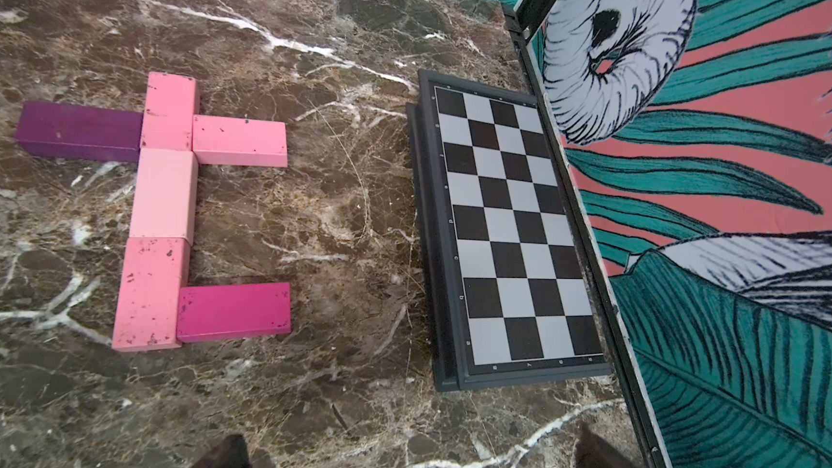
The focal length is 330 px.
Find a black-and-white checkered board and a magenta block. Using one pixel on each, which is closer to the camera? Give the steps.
Black-and-white checkered board: at (531, 321), depth: about 23.6 cm
Magenta block: at (238, 311), depth: about 19.7 cm
Depths: 19.7 < 23.6
Answer: magenta block
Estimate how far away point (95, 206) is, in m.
0.203
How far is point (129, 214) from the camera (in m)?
0.207
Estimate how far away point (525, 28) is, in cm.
48.7
